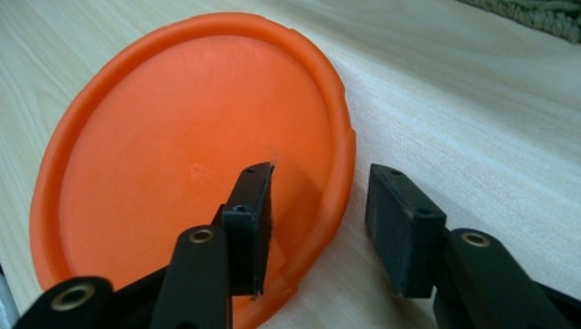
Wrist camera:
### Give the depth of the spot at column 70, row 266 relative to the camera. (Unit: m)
0.113 metres

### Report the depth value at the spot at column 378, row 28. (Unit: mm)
142 millimetres

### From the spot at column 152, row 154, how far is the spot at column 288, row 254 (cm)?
8.5 centimetres

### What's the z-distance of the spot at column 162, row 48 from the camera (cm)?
15.3 centimetres

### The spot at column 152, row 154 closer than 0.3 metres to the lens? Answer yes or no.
yes

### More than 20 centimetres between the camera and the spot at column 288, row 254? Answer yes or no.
no

